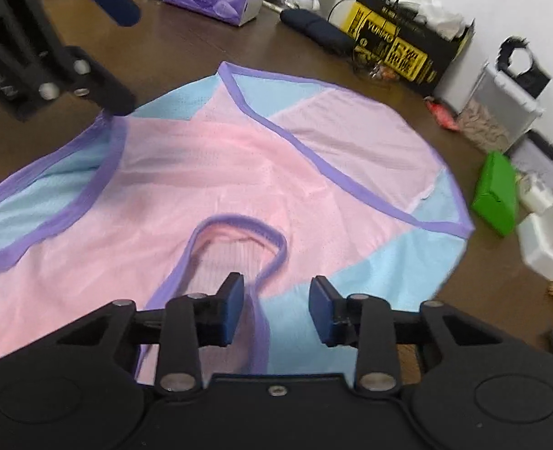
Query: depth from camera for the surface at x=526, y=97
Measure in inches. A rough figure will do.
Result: It's 14 in away.
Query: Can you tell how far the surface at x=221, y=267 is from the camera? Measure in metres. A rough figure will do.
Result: I'd estimate 0.19 m.
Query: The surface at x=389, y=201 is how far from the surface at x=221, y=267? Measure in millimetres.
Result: Looks like 165 mm.
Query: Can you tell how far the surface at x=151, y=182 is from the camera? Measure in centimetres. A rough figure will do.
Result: Roughly 21 cm from the viewpoint.
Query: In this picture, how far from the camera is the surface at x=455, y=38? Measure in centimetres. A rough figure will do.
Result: Its depth is about 42 cm.
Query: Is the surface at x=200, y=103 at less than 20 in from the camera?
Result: Yep.
